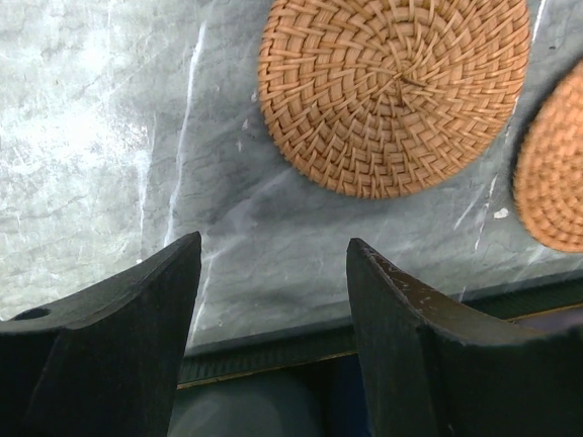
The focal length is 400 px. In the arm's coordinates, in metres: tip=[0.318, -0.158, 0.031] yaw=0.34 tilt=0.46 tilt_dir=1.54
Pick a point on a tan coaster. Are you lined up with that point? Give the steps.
Tan coaster: pixel (393, 58)
Going straight down, the gripper lands at: (267, 218)
Offset right in the picture ≈ 0.044 m
Offset up in the picture ≈ 0.065 m
Picture right, in the arm's axes = (cos(yaw), sin(yaw)) = (cos(0.34), sin(0.34)) = (0.943, 0.333)
Picture up, in the arm's axes = (-sin(yaw), cos(yaw)) = (-0.333, 0.943)
Move = offset right * picture right + offset up * picture up = 0.044 * (0.943, 0.333) + 0.065 * (-0.333, 0.943) = (0.020, 0.076) m
New position = tip + move = (0.318, -0.158) + (0.020, 0.076) = (0.338, -0.082) m
Length of the move = sqrt(0.020^2 + 0.076^2) = 0.079 m
Lined up (within 0.02 m)? 0.079 >= 0.02, so no
